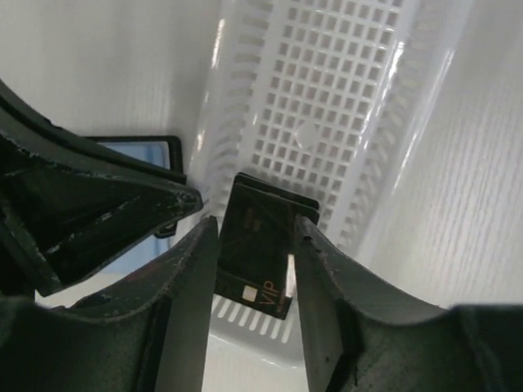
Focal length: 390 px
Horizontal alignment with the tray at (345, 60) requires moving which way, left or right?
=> right
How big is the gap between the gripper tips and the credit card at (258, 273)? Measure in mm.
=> 119 millimeters
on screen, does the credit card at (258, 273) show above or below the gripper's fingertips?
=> below
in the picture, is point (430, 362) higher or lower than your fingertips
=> lower
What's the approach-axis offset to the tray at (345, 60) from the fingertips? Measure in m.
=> 0.117 meters
